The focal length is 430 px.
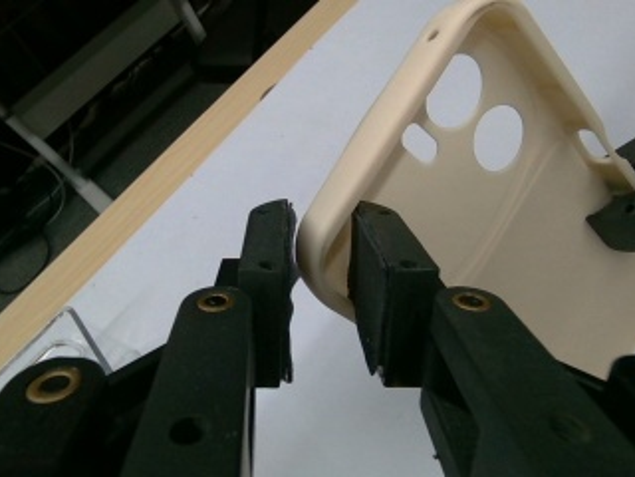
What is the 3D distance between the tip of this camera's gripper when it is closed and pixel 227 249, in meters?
0.265

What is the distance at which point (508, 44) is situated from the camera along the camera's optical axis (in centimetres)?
12.4

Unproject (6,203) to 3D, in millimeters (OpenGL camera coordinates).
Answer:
(-1129, 127, -1493)

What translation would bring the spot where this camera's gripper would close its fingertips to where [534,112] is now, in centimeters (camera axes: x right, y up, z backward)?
(6.5, 4.2, -2.7)

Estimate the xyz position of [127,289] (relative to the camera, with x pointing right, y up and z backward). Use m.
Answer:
(-0.169, -0.045, -0.374)

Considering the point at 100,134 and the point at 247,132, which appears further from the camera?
the point at 100,134

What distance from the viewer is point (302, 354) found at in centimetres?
29.0

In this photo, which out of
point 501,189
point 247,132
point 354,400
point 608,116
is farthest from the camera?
point 247,132

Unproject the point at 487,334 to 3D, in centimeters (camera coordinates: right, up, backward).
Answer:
(2.5, -1.4, -6.6)

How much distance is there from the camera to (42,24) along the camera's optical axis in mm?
1534

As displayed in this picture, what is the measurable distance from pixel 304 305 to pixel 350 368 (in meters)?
0.058

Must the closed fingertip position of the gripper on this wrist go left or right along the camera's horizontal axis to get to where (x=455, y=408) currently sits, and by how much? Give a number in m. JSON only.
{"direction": "right", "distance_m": 0.019}

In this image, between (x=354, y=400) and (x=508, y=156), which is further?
(x=508, y=156)

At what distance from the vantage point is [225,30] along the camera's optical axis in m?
1.073

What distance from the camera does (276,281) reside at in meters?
0.081

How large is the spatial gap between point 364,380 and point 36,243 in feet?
5.485

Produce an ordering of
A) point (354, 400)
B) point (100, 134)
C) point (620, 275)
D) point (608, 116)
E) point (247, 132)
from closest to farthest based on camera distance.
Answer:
point (620, 275) < point (354, 400) < point (608, 116) < point (247, 132) < point (100, 134)

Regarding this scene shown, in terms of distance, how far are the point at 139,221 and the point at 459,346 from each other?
0.444m

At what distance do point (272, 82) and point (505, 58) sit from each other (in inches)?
16.96

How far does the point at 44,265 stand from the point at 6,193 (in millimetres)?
485

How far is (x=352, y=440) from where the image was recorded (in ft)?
0.822

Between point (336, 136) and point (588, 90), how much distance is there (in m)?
0.200

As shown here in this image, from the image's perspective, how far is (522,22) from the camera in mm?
113

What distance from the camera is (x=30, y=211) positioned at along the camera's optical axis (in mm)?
1661

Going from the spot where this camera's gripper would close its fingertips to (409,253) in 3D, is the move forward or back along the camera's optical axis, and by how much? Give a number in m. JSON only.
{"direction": "back", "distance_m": 0.030}

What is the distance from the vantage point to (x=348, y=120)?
406mm
